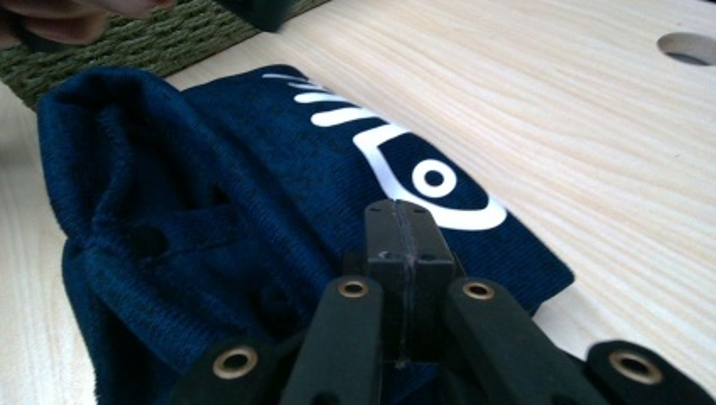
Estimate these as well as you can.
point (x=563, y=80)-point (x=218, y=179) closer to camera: point (x=218, y=179)
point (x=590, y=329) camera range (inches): 6.6
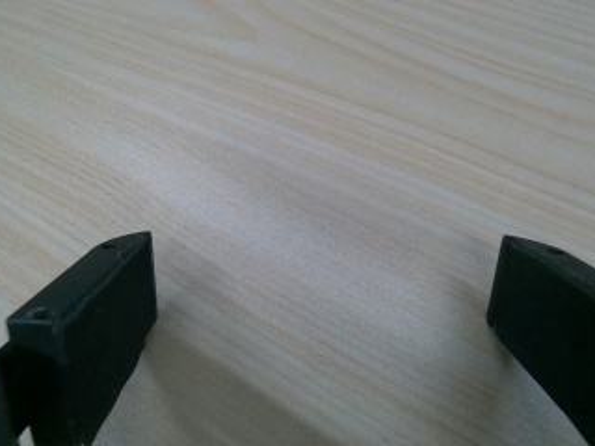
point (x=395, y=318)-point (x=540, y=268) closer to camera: point (x=540, y=268)
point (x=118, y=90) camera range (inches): 5.4
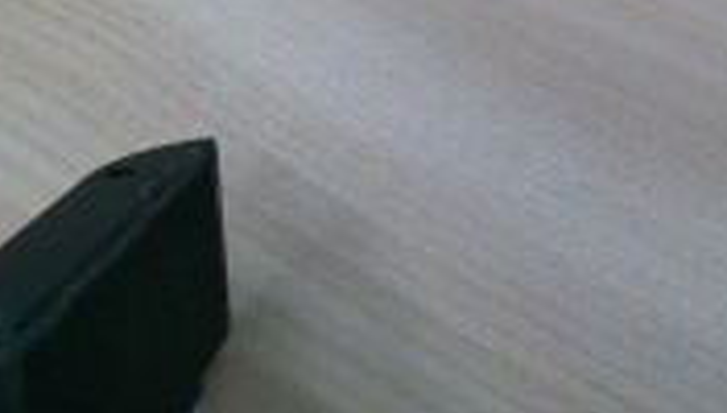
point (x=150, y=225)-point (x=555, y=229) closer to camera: point (x=150, y=225)
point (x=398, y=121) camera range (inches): 4.6
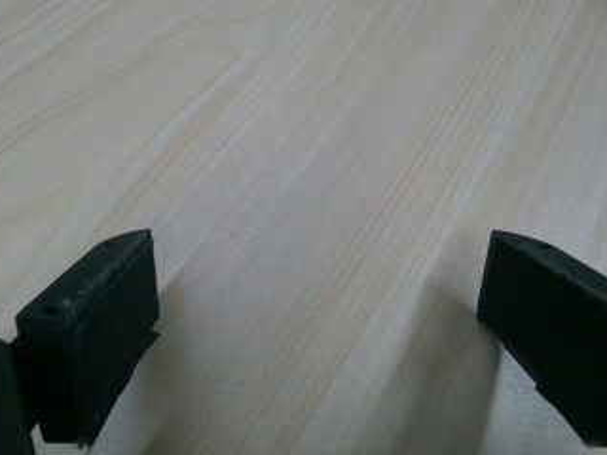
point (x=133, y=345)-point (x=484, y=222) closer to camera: point (x=133, y=345)
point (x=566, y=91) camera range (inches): 5.7
